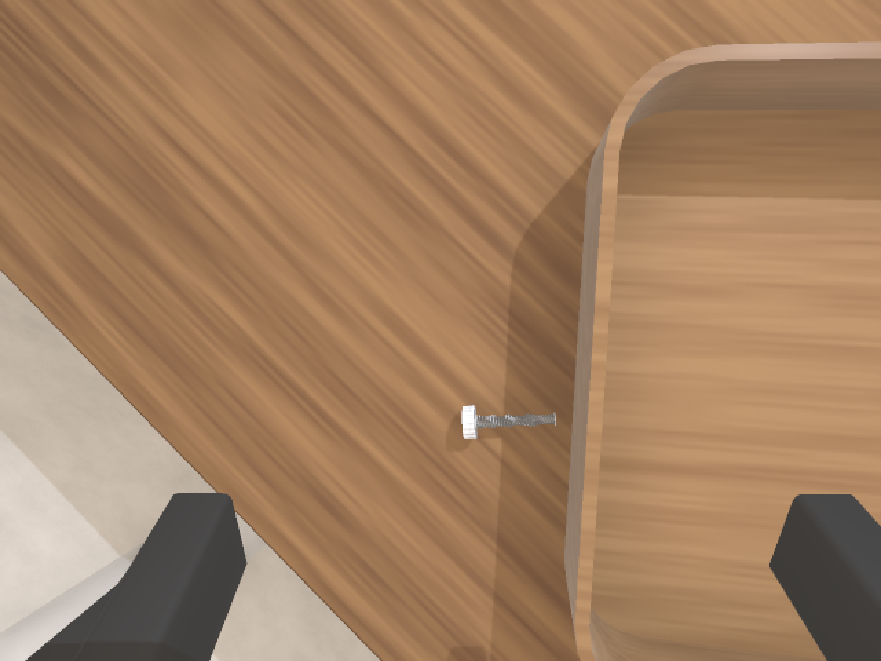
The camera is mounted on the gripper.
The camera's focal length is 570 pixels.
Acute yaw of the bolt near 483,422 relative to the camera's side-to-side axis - 4 deg
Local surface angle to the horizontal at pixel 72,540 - 90 deg
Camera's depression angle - 81 deg
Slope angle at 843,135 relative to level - 0 deg
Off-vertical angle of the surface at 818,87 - 0 deg
